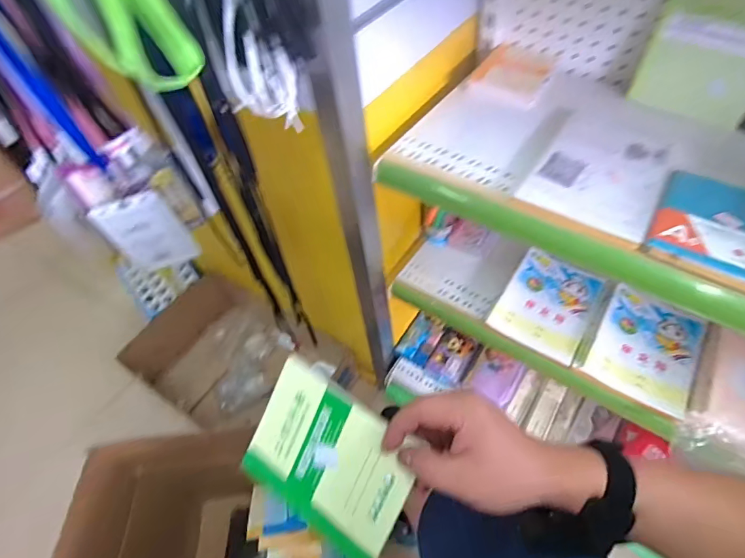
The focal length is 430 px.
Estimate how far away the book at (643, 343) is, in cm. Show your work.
Endpoints: (596, 331), (695, 376)
Physical span ≈ 16.9 cm
Apparent span = √((695 - 596)² + (376 - 331)²) = 109 px
Distance from the camera = focal length × physical span / apparent span = 430 × 16.9 / 109 = 66.7 cm
